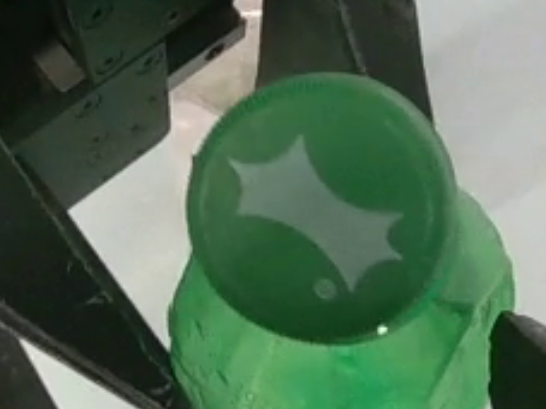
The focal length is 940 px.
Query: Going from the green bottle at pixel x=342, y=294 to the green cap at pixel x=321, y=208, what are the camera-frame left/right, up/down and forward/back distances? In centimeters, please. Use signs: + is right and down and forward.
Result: (-0.2, -1.0, 0.0)
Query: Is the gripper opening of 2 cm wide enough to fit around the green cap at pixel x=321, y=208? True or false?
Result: False
